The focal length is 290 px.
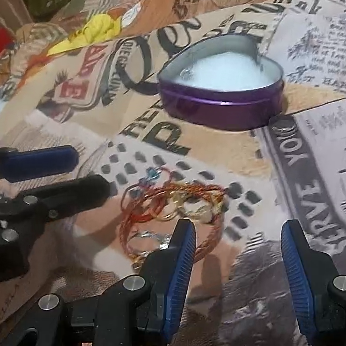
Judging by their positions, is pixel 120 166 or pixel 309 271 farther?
pixel 120 166

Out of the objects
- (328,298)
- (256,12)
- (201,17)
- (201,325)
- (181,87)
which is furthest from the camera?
(201,17)

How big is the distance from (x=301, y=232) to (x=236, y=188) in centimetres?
8.4

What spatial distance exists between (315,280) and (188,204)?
111 millimetres

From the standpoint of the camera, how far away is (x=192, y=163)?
0.203 metres

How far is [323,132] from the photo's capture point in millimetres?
188

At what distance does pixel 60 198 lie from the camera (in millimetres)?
140

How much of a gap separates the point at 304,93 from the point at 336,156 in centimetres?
7.4

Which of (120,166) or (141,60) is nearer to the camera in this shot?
(120,166)

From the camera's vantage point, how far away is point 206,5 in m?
0.500

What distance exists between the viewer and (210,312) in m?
0.125

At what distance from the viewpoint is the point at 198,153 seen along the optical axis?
20.9 cm

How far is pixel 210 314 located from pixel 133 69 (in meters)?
0.290

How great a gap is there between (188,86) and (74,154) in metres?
0.095

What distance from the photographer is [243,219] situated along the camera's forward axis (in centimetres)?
16.7

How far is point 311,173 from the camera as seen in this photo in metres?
0.170

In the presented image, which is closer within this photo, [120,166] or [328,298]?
[328,298]

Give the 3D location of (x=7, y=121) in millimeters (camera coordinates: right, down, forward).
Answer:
(-244, -68, 365)

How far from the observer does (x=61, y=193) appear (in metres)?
0.143

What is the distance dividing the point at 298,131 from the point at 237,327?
0.486 feet

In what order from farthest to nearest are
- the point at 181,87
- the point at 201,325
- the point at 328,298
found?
1. the point at 181,87
2. the point at 201,325
3. the point at 328,298

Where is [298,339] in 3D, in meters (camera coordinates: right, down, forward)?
(0.052, 0.076, 0.105)

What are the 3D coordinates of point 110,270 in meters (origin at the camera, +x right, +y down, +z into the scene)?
(-0.037, 0.054, 0.153)
